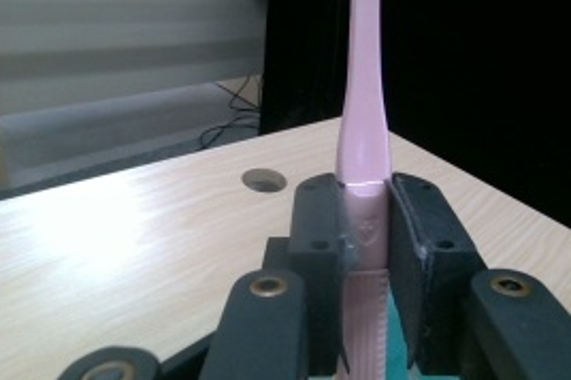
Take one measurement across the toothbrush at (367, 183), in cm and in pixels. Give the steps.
Physical size ≈ 1.0 cm
Edge pixels: (339, 183), (386, 184)
Size in the image = √((386 − 339)² + (184 − 183)²) = 47 px
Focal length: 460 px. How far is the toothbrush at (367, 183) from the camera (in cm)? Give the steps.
Depth = focal length × physical size ÷ size in the image = 460 × 1.0 ÷ 47 = 9.8 cm
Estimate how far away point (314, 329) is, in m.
0.076
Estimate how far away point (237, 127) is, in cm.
201.3
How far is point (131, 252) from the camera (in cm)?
37.4
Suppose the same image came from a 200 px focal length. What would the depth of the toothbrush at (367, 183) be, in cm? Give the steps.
Depth = focal length × physical size ÷ size in the image = 200 × 1.0 ÷ 47 = 4.3 cm
